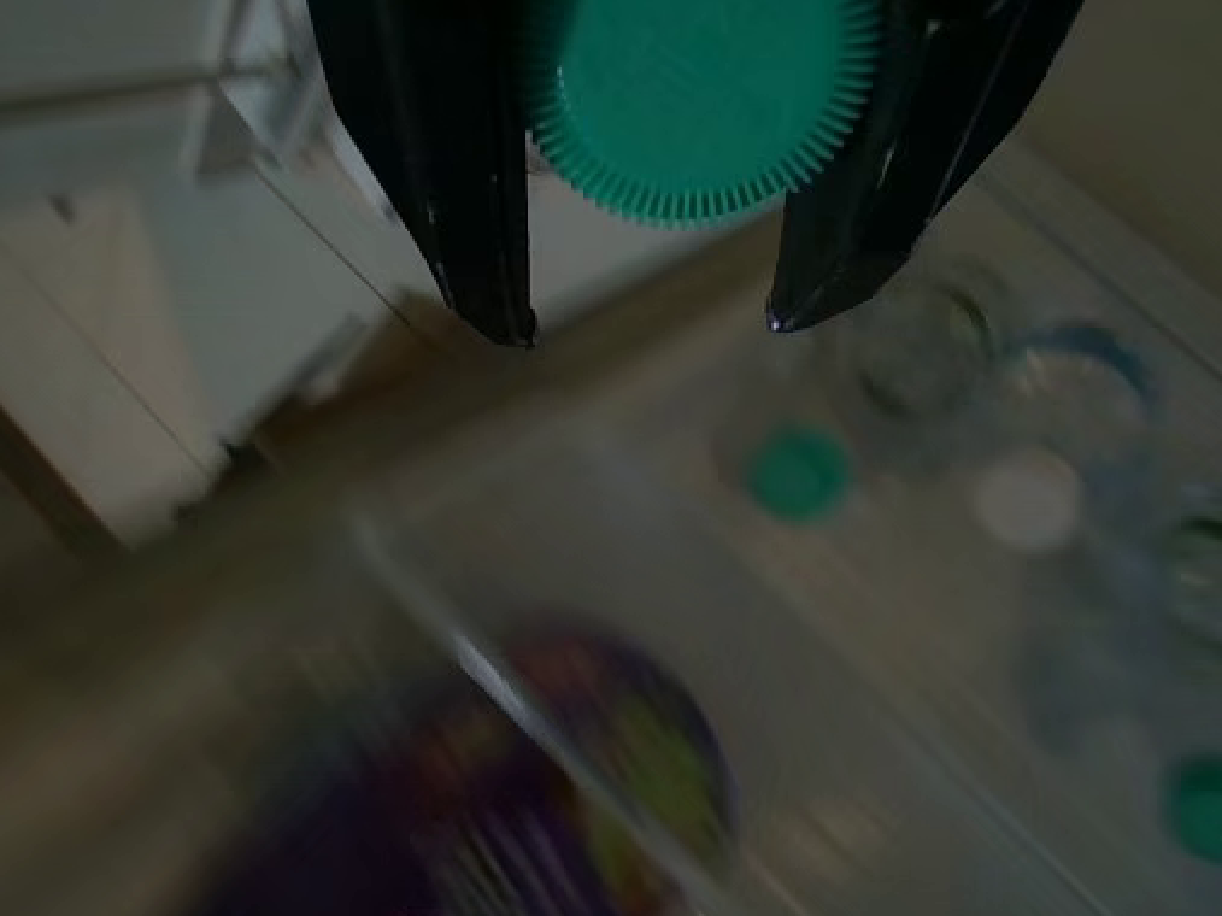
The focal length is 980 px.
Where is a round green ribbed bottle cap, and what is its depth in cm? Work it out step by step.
Position in the image: (700, 3)
Edge pixels: (519, 44), (876, 44)
Apparent span = 876 - 519 = 357 px
True span: about 2.6 cm
Depth = focal length * true span / apparent span = 980 * 2.6 / 357 = 7.1 cm
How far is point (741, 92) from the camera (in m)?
0.074
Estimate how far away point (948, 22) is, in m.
0.070
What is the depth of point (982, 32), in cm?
7.0
